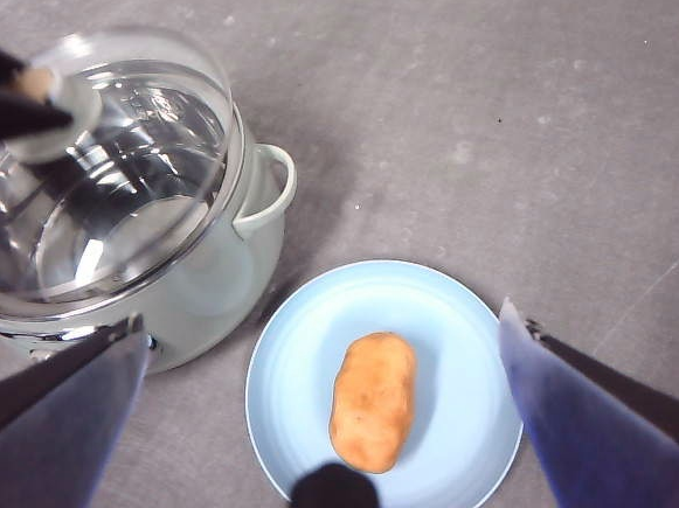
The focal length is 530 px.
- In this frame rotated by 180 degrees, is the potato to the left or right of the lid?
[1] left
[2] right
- 1
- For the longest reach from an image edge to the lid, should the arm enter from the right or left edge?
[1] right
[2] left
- 1
